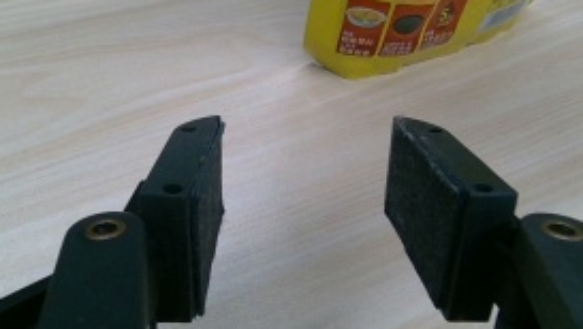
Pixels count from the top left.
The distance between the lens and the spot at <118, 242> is 69 mm.
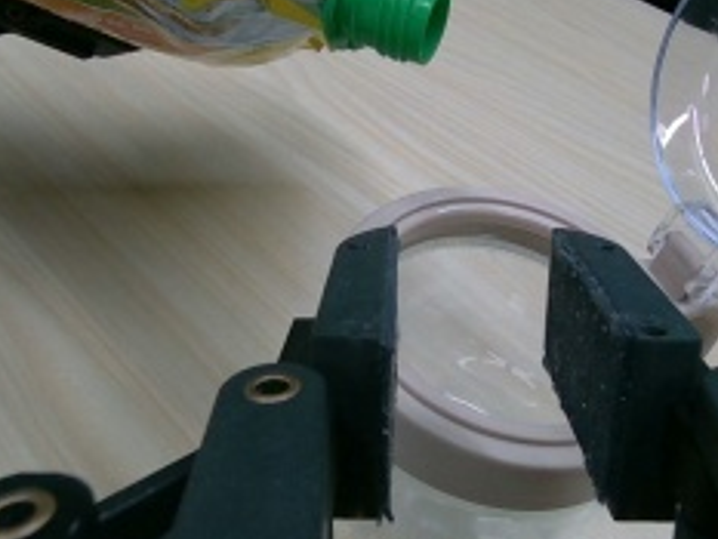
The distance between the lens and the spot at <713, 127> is 156 mm.
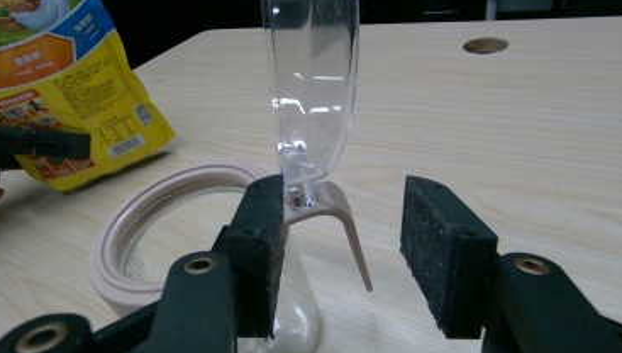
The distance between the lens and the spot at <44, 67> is 293 mm.
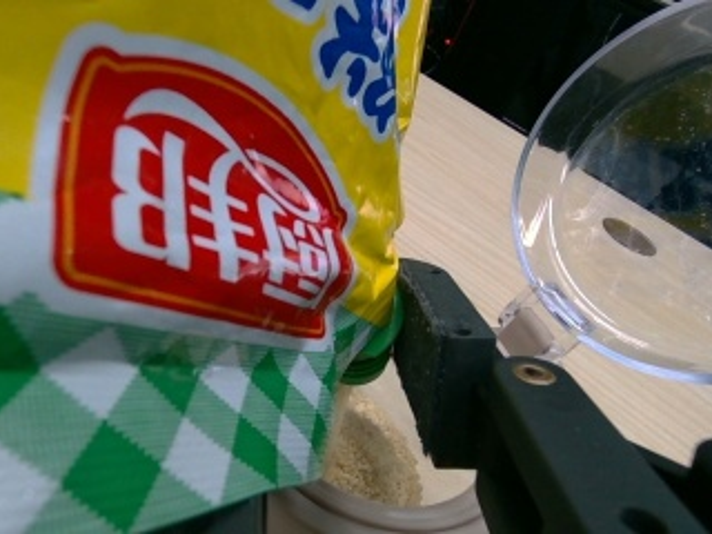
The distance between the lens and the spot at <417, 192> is 368 mm.
